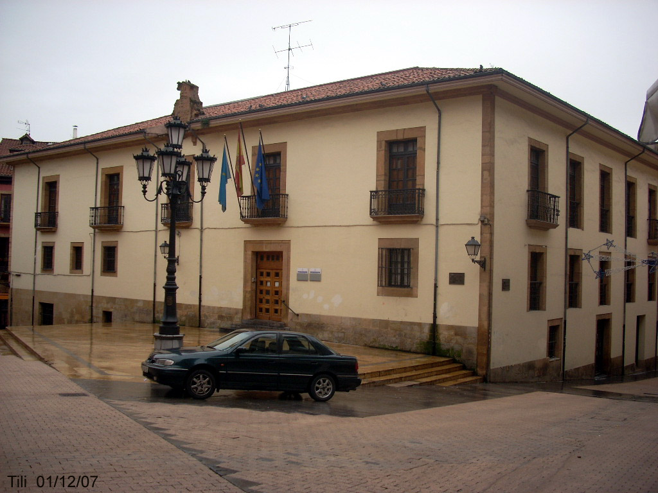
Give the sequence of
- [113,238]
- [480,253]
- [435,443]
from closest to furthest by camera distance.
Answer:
[435,443] < [480,253] < [113,238]

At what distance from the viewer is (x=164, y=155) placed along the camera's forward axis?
1165 cm

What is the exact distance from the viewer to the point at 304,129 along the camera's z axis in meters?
18.4

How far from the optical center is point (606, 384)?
60.9 ft

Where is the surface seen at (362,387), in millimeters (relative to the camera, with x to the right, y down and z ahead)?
(683, 2854, 12422)

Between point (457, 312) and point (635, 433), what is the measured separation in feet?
21.4

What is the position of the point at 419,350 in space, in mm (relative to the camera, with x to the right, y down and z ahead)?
(2334, 2680, 15758)

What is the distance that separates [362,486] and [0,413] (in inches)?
196

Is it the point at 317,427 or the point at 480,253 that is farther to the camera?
the point at 480,253

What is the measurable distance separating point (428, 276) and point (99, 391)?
8.69 m

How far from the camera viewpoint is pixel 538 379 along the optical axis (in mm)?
16906

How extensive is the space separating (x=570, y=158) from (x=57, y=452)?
17097mm

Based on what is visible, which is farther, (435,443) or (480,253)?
(480,253)

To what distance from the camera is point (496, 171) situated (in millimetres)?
15148

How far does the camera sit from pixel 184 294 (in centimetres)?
2117

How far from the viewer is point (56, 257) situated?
2669cm

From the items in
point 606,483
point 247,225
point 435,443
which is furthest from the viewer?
point 247,225

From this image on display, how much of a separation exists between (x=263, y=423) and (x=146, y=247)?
15.7 metres

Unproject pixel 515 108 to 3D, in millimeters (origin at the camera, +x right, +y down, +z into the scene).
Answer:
(4884, -3623, 16062)

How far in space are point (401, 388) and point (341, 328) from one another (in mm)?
4650

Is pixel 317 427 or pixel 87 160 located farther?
pixel 87 160

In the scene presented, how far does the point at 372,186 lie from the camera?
55.4 feet

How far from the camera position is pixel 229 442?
7.07 meters
